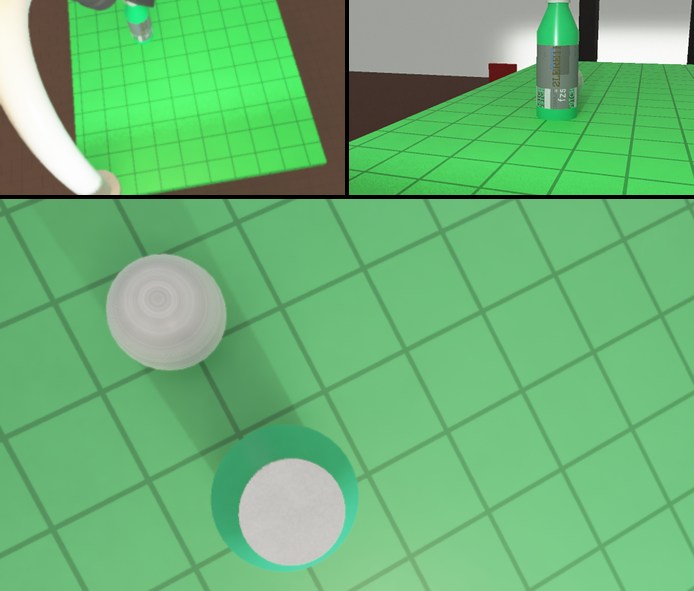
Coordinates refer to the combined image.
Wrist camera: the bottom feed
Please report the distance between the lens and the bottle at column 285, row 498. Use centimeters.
Estimated at 16.1 cm.
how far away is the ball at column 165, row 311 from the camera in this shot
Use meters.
Estimated at 0.262 m.
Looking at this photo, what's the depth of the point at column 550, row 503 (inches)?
The point at column 550, row 503 sits about 13.3 in away.
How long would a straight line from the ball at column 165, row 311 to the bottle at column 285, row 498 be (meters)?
It's about 0.137 m.
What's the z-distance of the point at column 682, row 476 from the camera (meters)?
Estimated at 0.353 m.
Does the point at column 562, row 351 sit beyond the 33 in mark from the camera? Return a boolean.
False
